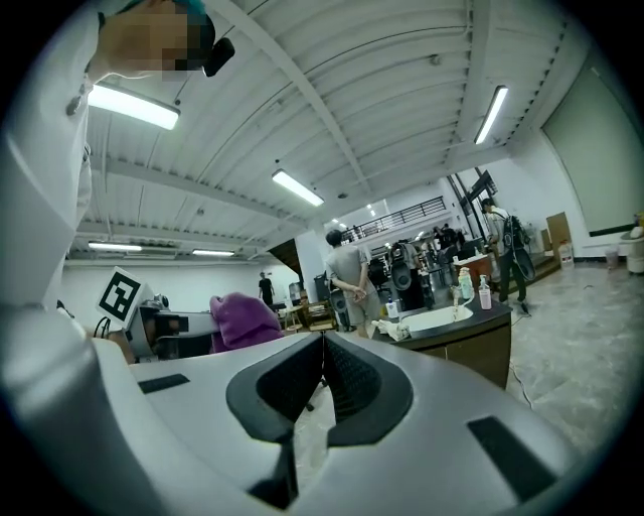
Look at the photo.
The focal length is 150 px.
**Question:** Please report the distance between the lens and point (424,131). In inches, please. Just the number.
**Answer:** 67.4

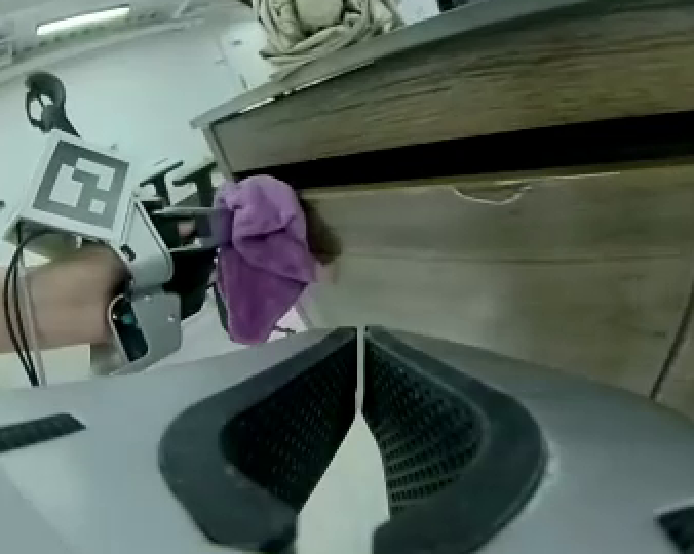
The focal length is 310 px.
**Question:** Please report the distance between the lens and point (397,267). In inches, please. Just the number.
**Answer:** 10.0

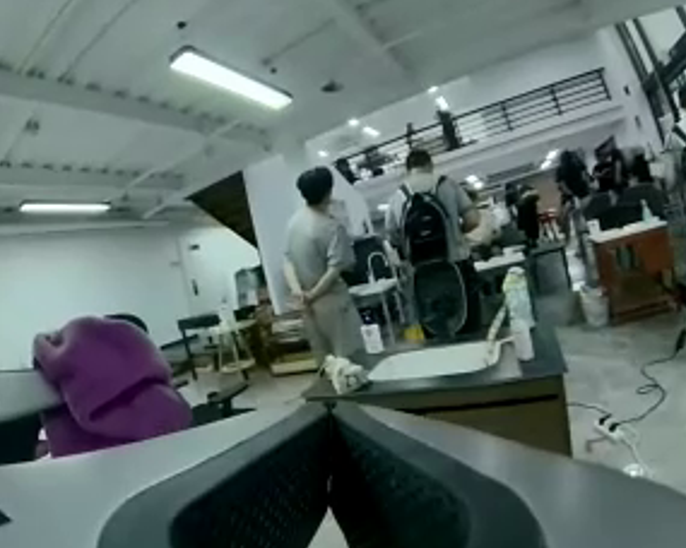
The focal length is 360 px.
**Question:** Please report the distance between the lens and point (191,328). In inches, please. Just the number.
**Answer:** 173.9

